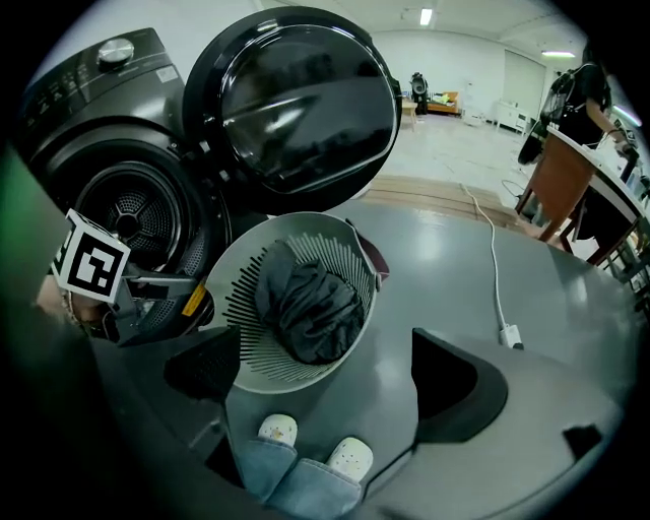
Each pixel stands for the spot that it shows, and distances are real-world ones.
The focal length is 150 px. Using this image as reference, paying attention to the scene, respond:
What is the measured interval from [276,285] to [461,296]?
54.9 cm

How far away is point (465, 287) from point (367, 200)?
69.8 cm

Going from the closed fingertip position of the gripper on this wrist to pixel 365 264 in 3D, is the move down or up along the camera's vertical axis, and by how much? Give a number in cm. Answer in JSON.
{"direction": "up", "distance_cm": 3.9}

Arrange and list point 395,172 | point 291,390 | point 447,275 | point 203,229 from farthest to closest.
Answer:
point 395,172 > point 447,275 > point 203,229 > point 291,390

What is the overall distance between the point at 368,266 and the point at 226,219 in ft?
1.114

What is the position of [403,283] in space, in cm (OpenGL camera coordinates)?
(25.3, -8.6, -45.3)

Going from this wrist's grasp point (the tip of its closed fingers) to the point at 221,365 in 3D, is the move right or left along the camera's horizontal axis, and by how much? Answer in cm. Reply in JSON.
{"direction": "left", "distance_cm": 5.6}

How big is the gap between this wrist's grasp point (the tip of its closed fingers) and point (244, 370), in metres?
0.231

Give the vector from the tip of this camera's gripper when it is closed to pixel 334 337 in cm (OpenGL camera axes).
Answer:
(3.3, -15.8, -26.4)

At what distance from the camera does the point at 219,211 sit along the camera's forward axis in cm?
31.3

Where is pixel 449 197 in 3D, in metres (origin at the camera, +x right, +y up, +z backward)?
(0.783, 0.373, -0.766)

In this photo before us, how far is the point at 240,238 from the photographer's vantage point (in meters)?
0.332

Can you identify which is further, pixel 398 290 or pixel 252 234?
pixel 398 290

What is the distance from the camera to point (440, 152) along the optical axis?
1432 mm

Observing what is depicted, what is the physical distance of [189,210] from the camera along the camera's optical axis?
282mm

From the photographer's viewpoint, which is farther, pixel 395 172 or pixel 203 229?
pixel 395 172

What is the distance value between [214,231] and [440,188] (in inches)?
50.01

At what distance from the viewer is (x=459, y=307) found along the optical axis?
0.356 m

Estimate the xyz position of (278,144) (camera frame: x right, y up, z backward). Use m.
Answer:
(-0.079, 0.194, -0.223)

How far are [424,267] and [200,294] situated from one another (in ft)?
2.147

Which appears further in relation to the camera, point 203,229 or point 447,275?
point 447,275

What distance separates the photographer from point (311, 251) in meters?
0.415

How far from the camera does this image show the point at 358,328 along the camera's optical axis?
37.7cm

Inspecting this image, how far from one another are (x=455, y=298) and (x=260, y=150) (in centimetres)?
61.3

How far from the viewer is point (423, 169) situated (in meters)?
1.257

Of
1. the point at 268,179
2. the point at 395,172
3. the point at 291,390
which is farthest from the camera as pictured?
the point at 395,172

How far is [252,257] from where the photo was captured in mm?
377
